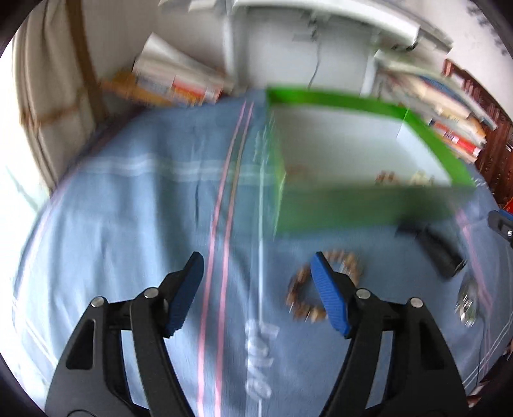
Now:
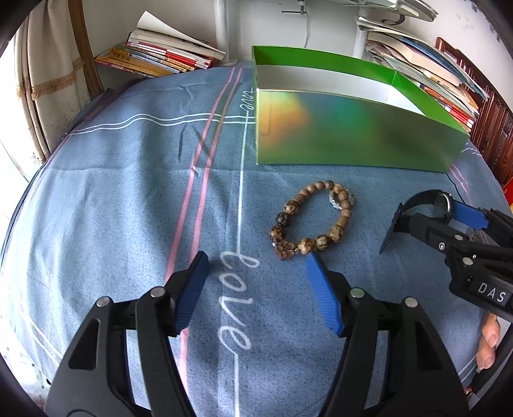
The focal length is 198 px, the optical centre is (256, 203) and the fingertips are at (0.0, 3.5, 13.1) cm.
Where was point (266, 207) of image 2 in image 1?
[284, 280]
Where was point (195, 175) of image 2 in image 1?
[215, 242]
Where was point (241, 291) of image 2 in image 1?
[264, 352]
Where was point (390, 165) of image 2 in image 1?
[397, 221]
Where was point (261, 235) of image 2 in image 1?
[280, 305]
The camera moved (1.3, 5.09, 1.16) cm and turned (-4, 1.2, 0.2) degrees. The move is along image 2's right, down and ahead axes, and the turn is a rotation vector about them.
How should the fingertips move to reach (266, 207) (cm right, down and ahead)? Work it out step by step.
Same point in image 1: (284, 280)
Lens distortion: too large to triangulate
Depth ~ 14.9 cm
Right of the camera = (x - centre x) * depth / focal length = (266 - 256) * 14.9 / 198 = 0.8 cm
Down from the camera = (y - centre y) * depth / focal length = (207 - 203) * 14.9 / 198 = 0.3 cm
Offset = (right, down, depth) - fingertips = (0.8, 0.3, 14.9) - (0.0, 3.5, 13.1) = (0.8, -3.2, 1.8) cm
Between the fingers? no
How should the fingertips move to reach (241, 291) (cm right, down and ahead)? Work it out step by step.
Same point in image 1: (264, 352)
Lens distortion: too large to triangulate
Depth ~ 11.3 cm
Right of the camera ~ -0.9 cm
Down from the camera ~ 5.4 cm
Offset = (right, down, depth) - fingertips = (-0.9, 5.4, 11.3) - (0.0, 3.5, 13.1) = (-0.9, 1.9, -1.8) cm
Between the fingers? maybe
